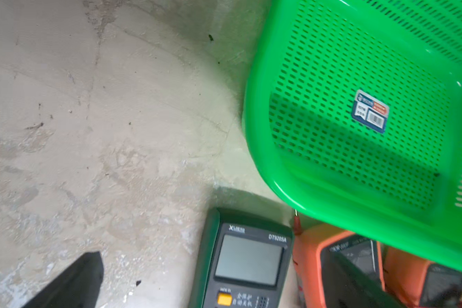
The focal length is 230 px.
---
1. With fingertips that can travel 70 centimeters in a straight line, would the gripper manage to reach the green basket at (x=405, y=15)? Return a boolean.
True
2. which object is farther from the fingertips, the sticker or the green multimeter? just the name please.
The sticker.
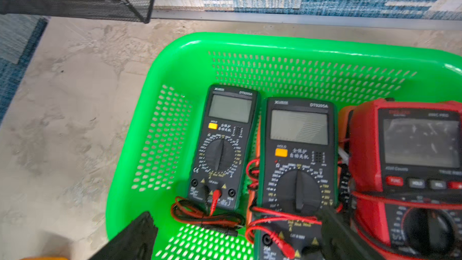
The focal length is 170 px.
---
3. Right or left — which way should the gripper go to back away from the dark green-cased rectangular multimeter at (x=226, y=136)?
Right.
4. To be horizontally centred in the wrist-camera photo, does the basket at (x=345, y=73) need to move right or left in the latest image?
Left.
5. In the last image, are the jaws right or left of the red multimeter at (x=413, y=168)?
Left.
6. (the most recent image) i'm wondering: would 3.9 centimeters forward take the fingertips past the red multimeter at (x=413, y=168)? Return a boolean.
False
